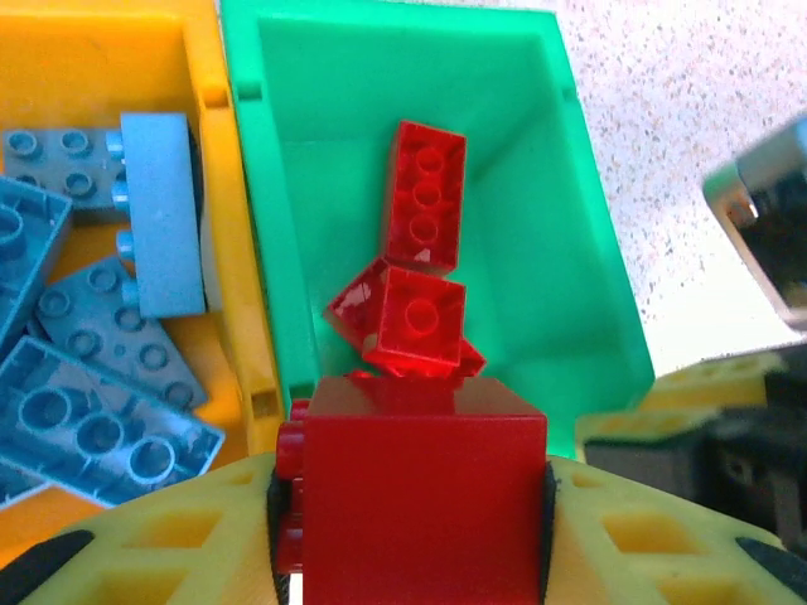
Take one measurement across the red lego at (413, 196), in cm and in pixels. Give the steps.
Physical size ≈ 3.2 cm
Edge pixels: (387, 193), (461, 203)
Size in the image = √((461 − 387)² + (203 − 193)²) = 75 px
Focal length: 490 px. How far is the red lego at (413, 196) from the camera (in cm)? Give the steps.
Distance = focal length × physical size ÷ size in the image = 490 × 3.2 ÷ 75 = 20.9 cm
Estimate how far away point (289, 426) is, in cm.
8.2
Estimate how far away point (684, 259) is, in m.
0.279
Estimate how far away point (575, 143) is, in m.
0.178
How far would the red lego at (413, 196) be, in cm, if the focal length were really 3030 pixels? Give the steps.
Distance = focal length × physical size ÷ size in the image = 3030 × 3.2 ÷ 75 = 129.3 cm
